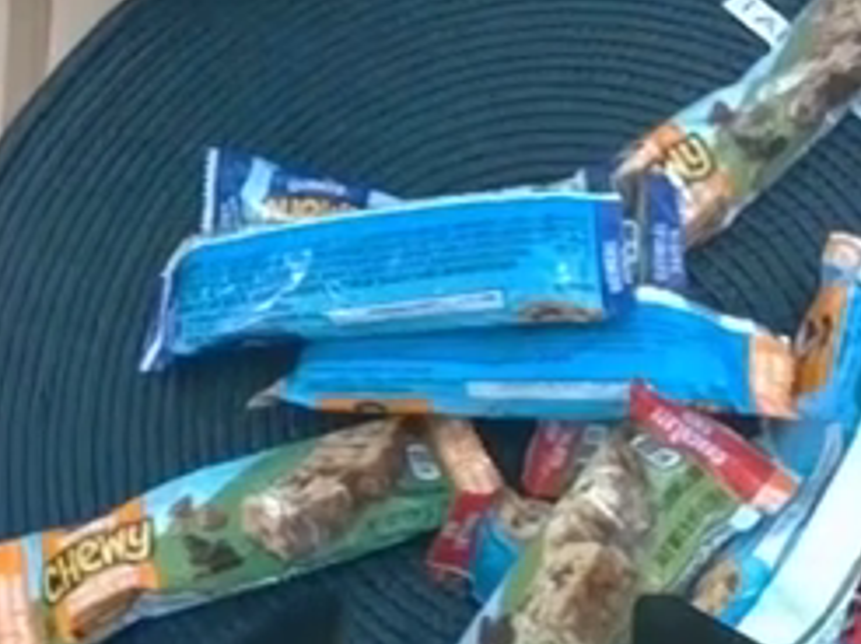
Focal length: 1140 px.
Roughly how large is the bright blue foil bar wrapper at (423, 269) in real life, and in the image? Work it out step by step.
Real span ≈ 12.5 cm
Opposite edges: (162, 298), (621, 248)
Span in pixels = √((621 - 162)² + (298 - 248)²) = 462 px
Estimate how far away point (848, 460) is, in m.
0.251
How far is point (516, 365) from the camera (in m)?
0.279
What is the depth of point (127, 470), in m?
0.319
